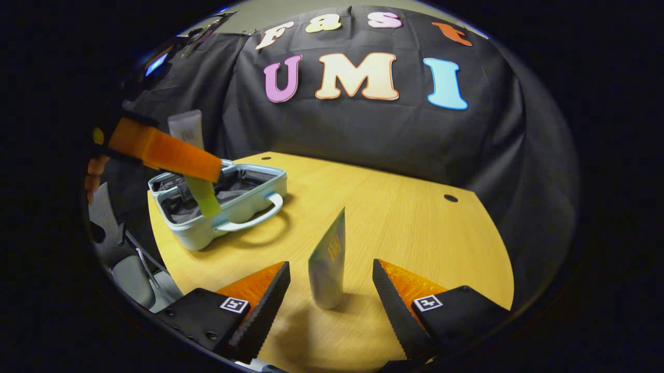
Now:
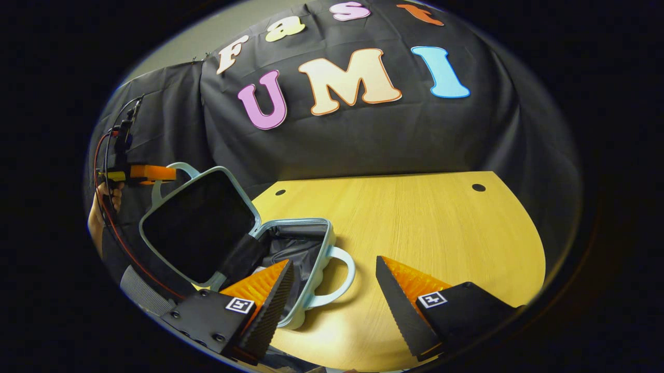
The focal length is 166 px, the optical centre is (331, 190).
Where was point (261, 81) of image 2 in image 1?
[286, 61]
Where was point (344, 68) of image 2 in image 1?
[356, 65]
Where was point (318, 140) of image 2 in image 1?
[313, 120]
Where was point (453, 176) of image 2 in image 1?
[428, 183]
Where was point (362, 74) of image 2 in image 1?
[369, 73]
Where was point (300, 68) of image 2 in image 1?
[320, 58]
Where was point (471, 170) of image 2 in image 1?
[450, 184]
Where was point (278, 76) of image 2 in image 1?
[300, 60]
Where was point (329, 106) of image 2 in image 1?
[331, 93]
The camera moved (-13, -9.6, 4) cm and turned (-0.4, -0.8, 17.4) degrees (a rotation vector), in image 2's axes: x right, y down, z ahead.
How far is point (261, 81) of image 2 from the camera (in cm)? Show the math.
Same point in image 1: (286, 61)
Lens distortion: too large to triangulate
Depth by eye ~ 57.9 cm
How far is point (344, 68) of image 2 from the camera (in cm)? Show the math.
Same point in image 1: (356, 65)
Lens distortion: too large to triangulate
Depth by eye ~ 49.3 cm
